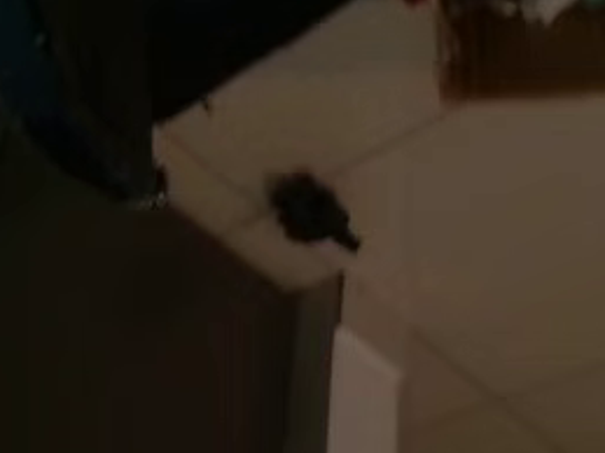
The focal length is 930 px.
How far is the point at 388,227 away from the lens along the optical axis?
0.988 meters

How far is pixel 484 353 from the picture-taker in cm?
115.3

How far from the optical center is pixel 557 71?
643 millimetres

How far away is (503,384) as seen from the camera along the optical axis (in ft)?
3.945

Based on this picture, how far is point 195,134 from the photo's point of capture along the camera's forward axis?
0.910m

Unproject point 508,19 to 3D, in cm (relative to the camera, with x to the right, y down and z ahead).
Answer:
(15.1, -15.1, 68.1)

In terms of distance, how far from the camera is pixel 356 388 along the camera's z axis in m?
1.002

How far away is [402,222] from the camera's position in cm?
98.0

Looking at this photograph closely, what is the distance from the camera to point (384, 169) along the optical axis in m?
0.925

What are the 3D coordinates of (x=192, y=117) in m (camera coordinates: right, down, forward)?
(-0.103, -0.102, 0.894)

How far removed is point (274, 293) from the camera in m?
1.056

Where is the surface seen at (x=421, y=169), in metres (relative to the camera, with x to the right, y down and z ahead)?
(0.119, -0.057, 0.921)

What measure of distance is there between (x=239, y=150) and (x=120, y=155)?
2.700 feet
